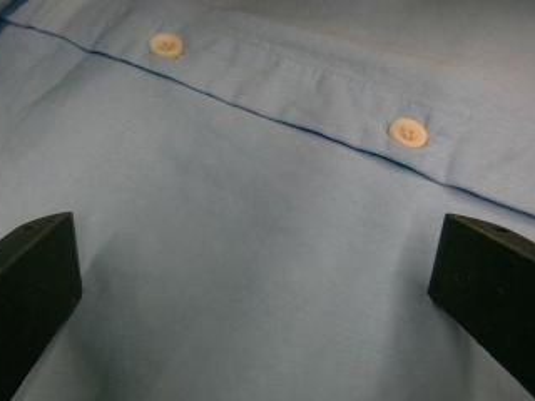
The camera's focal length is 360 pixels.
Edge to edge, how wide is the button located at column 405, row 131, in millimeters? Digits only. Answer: 15
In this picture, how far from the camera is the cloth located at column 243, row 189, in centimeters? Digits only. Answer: 12.0
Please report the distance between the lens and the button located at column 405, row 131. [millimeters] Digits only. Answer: 146
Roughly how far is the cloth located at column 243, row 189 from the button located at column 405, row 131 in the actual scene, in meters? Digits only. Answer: 0.076
